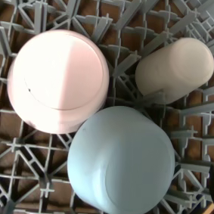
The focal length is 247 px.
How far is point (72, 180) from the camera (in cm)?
25.5
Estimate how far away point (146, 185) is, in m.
0.25
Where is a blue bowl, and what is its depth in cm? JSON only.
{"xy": [121, 159], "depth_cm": 23.4}
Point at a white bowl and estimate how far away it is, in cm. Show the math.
Pixel: (57, 79)
Edge pixels: (20, 117), (94, 44)
Size in pixels = √((94 − 20)² + (117 − 44)²) = 104 px
Actual size ≈ 11.2 cm
Distance from the camera = focal length × actual size / size in pixels = 247 × 11.2 / 104 = 26.6 cm
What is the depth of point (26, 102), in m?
0.24
